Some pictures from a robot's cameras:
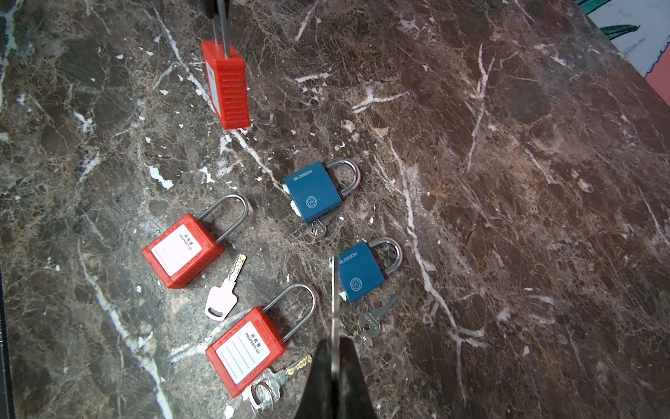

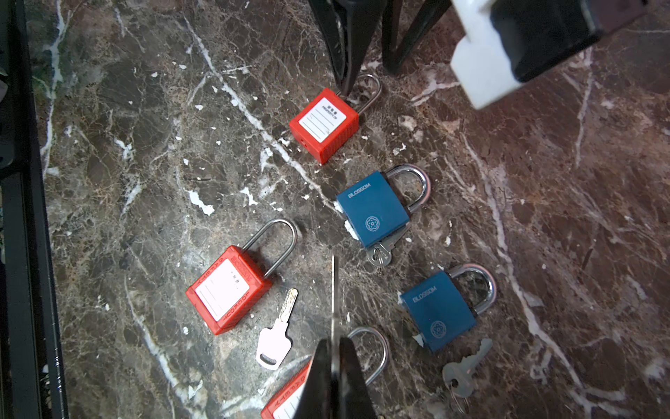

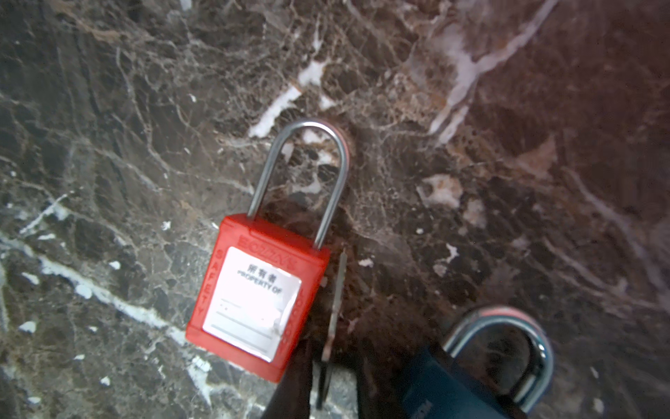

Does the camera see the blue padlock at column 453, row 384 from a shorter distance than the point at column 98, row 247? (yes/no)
yes
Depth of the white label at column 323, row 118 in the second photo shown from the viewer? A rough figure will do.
about 19 centimeters
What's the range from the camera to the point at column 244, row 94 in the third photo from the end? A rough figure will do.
about 17 centimeters
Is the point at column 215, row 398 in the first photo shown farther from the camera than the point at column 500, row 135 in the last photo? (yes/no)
yes
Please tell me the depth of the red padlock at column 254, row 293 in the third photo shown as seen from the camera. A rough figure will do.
about 8 centimeters
